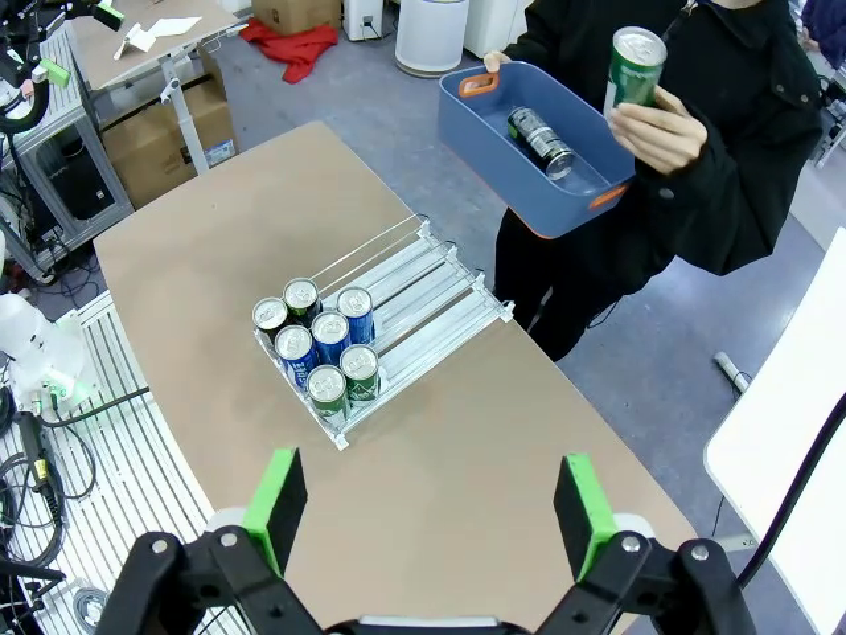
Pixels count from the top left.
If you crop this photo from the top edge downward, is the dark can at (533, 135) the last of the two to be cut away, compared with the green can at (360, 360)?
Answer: No
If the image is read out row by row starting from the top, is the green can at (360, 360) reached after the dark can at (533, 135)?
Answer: Yes
